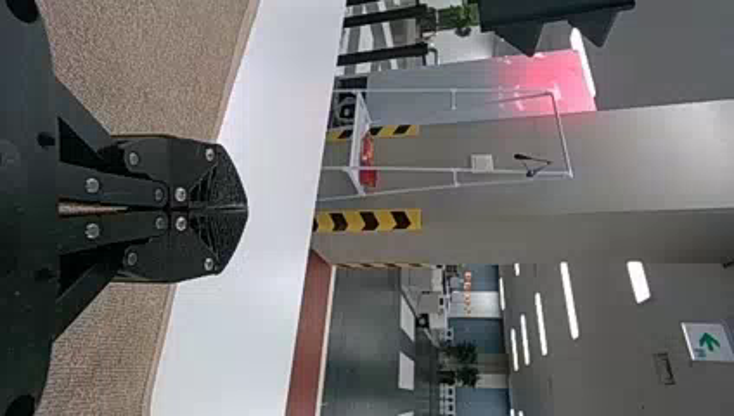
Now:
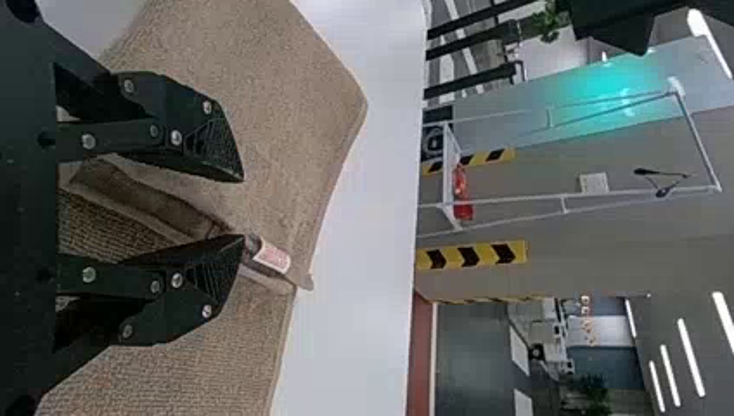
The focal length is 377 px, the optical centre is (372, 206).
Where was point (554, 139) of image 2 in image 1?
[454, 121]
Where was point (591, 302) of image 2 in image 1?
[472, 278]
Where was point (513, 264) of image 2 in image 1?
[408, 230]
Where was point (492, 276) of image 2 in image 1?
[389, 241]
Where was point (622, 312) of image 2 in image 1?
[496, 289]
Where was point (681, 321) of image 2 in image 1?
[537, 294]
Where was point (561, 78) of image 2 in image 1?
[466, 67]
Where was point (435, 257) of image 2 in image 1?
[337, 219]
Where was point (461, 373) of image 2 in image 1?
[352, 335]
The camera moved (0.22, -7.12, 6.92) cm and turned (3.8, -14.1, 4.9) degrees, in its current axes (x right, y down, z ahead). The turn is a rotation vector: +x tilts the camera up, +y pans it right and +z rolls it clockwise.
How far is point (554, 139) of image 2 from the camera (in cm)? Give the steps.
In image 1: (454, 121)
Lens distortion: small
Corrected for the turn = (454, 121) rotated by (-3.8, 14.1, -4.9) degrees = (549, 130)
Shift in y = 130 − 139 = -9 px, too small to triangulate
Depth ≈ 216.4 cm
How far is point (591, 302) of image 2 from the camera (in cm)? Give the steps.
In image 1: (472, 278)
Lens distortion: small
Corrected for the turn = (472, 278) rotated by (-3.8, 14.1, -4.9) degrees = (591, 299)
Shift in y = 299 − 302 = -3 px, too small to triangulate
Depth ≈ 1231.4 cm
